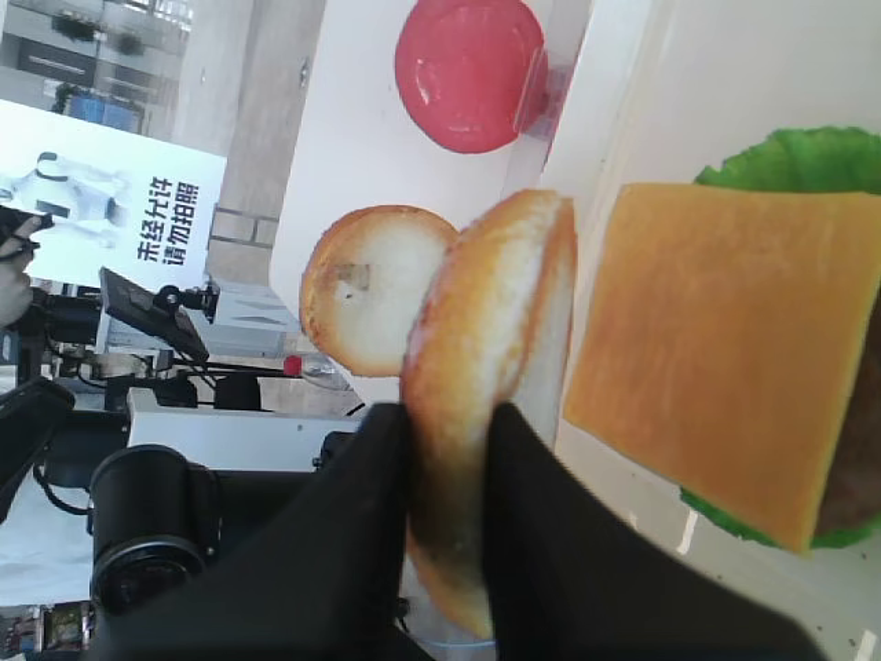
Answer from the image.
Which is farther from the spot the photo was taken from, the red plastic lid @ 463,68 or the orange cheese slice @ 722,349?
the red plastic lid
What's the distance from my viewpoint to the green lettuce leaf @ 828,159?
roughly 195 millimeters
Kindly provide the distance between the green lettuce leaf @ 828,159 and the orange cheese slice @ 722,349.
roughly 65 millimeters
